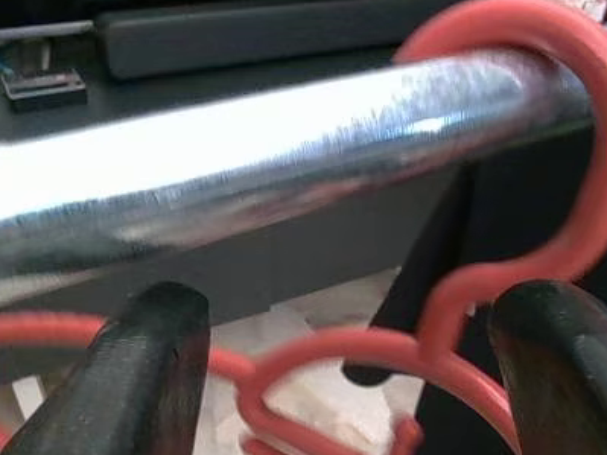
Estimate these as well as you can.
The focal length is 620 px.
Query: please estimate depth for the spot at pixel (175, 52)
I need it in metres. Tell me briefly.
Result: 0.892 m.
Query: please estimate depth for the spot at pixel (365, 122)
I need it in metres. Tell me briefly.
Result: 0.102 m.
Query: please estimate depth for the spot at pixel (581, 17)
I need it in metres. Tell me briefly.
Result: 0.112 m.
Query: please estimate depth for the spot at pixel (467, 369)
I need it in metres. Tell me briefly.
Result: 0.161 m.
Query: please estimate depth for the spot at pixel (38, 189)
I need it in metres. Tell me briefly.
Result: 0.080 m.
Query: please estimate depth for the spot at pixel (105, 378)
I need it in metres. Tell me briefly.
Result: 0.070 m.
Query: depth of the spot at pixel (478, 122)
I need it in metres. Answer in a sentence.
Result: I'd say 0.110 m.
